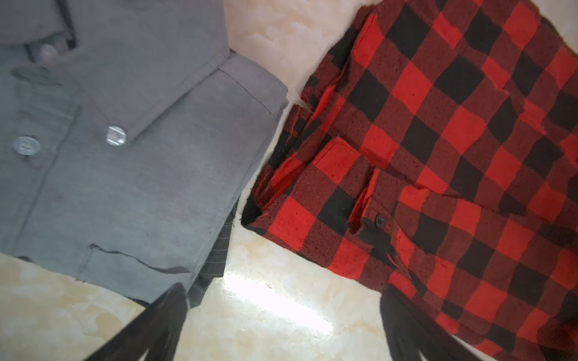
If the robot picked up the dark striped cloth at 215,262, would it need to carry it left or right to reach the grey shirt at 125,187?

left

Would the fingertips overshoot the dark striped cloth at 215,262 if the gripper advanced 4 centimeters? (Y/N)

N

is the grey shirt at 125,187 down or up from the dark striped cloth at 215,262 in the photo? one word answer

up

